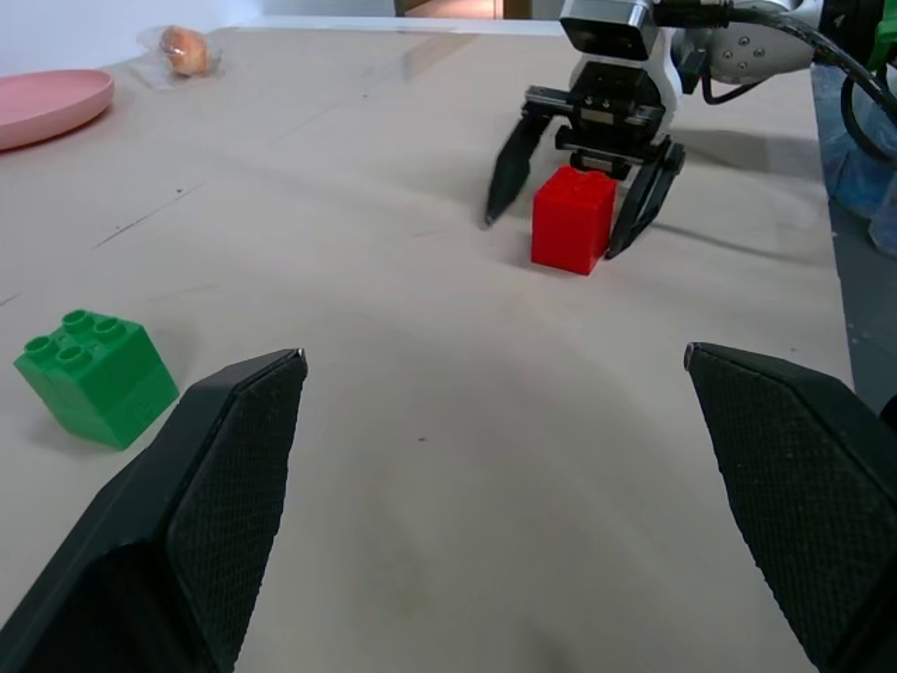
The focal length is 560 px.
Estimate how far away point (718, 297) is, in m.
0.250
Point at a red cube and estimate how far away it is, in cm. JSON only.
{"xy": [572, 219], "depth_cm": 25.4}
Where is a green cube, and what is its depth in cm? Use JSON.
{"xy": [86, 377], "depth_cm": 18.6}
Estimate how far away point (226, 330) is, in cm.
25.8
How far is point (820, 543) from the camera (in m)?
0.067
